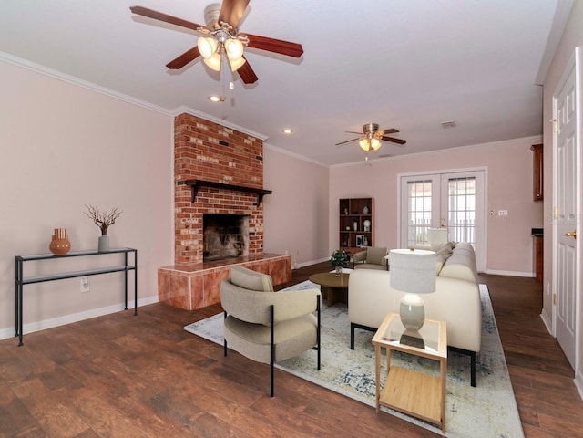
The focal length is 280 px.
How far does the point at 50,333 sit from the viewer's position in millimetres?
2740

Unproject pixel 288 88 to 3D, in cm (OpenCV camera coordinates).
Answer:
(-4, -148, 320)

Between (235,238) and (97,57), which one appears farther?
(235,238)

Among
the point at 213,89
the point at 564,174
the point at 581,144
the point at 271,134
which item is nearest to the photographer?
the point at 581,144

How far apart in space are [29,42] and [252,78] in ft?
6.39

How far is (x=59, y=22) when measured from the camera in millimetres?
2156

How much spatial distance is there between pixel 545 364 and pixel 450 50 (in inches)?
105

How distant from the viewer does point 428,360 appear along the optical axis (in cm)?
216

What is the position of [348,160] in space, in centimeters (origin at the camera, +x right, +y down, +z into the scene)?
(140, -145, 694)

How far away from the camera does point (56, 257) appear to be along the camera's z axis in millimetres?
2742

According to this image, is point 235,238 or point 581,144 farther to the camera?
point 235,238

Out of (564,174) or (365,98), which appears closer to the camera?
(564,174)

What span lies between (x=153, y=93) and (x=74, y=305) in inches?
101

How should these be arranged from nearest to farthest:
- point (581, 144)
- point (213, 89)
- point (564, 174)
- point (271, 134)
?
1. point (581, 144)
2. point (564, 174)
3. point (213, 89)
4. point (271, 134)

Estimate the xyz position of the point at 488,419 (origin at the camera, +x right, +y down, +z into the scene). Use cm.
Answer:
(109, 111, 156)

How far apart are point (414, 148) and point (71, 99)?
5651mm

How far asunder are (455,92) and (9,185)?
4763 mm

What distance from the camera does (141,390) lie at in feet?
6.09

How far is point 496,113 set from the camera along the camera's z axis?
13.1 feet

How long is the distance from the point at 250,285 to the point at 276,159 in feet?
13.9

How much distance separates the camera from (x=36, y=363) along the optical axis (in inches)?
86.0

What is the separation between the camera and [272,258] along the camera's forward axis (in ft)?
15.5

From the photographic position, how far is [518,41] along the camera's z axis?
2.36 meters
